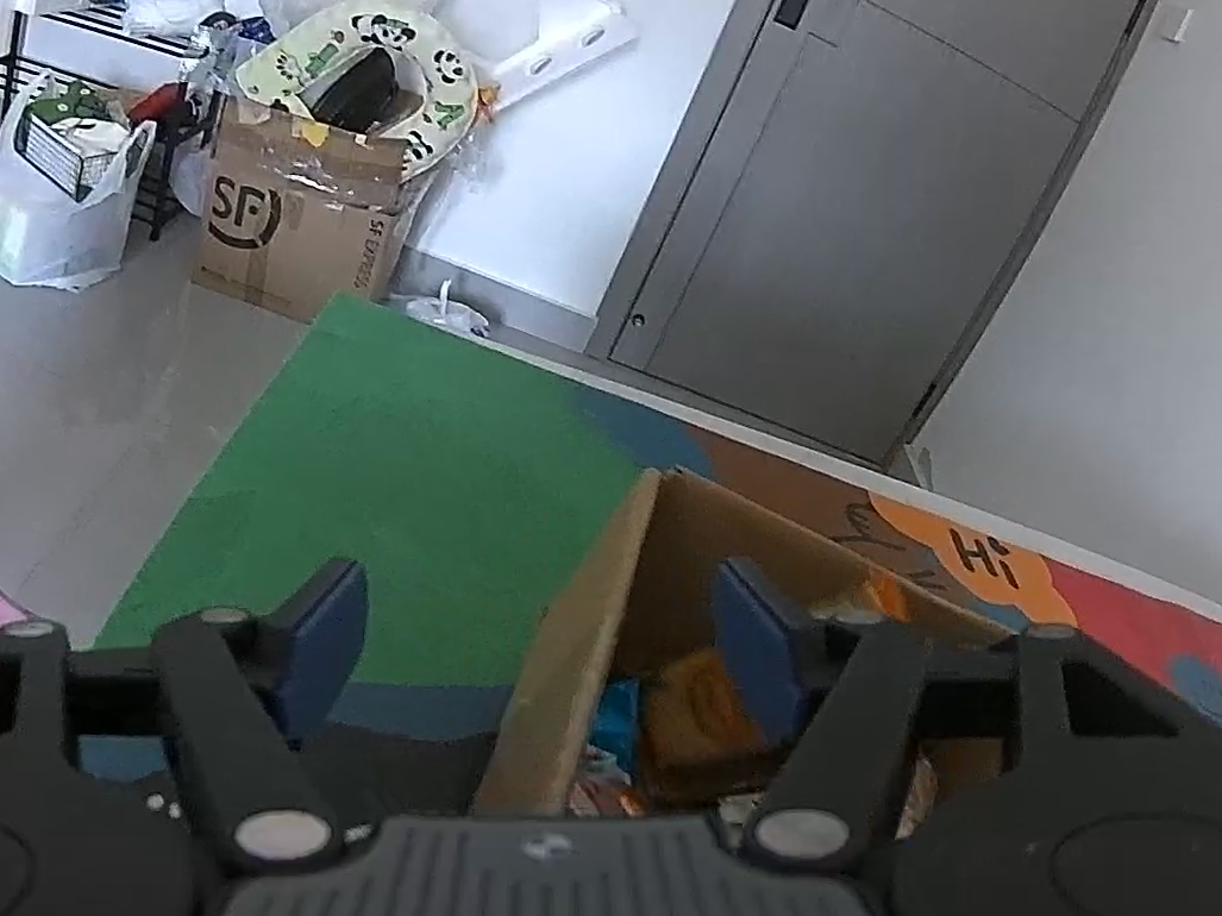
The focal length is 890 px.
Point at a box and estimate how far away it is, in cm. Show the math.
Location: (311, 207)
Edge pixels: (208, 193), (403, 245)
Span in the image = √((403 - 208)² + (245 - 193)²) = 202 px
Physical span ≈ 40.0 cm
Distance = focal length × physical span / span in the image = 890 × 40.0 / 202 = 176.2 cm
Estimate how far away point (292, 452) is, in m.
0.36
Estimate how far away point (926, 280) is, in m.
1.92
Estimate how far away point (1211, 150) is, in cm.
126.1
